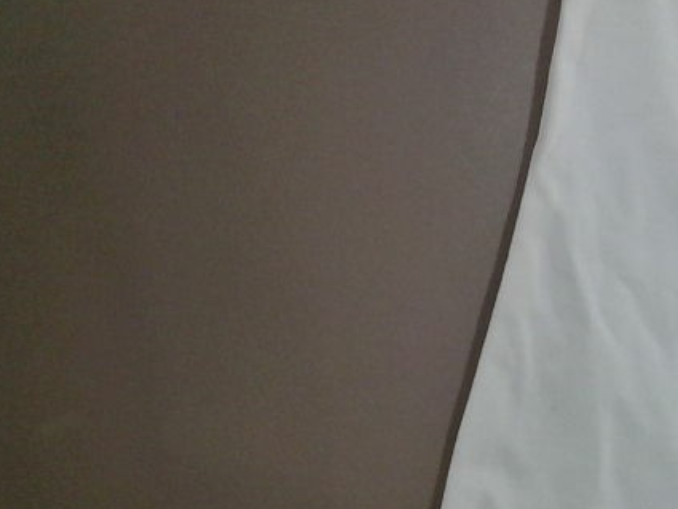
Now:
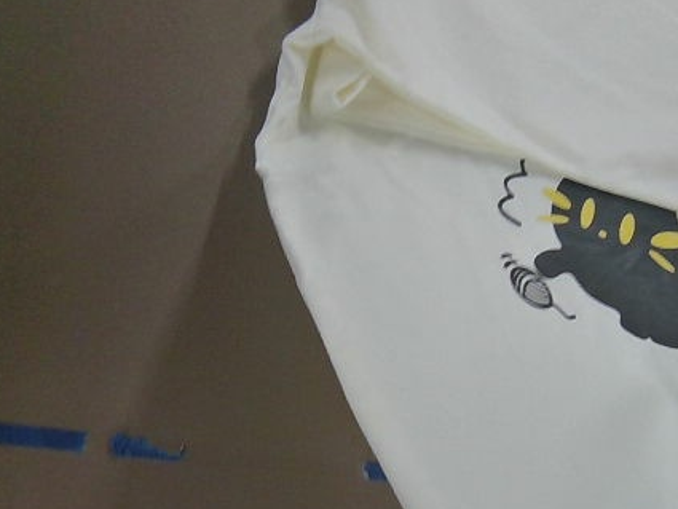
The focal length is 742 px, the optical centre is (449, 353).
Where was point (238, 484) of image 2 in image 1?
out of view
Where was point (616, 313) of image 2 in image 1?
out of view
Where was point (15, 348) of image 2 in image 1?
out of view
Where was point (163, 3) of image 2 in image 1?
out of view
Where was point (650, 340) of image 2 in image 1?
out of view
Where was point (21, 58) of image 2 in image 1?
out of view
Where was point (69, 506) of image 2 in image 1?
out of view
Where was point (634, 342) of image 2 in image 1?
out of view
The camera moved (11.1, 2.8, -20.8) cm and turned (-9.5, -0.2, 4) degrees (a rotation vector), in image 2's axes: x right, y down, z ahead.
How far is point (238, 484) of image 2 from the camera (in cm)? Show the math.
In image 1: out of view, so can't triangulate
Depth by eye ~ 40.3 cm
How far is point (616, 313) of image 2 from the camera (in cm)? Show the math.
In image 1: out of view, so can't triangulate
Depth by eye ~ 44.9 cm
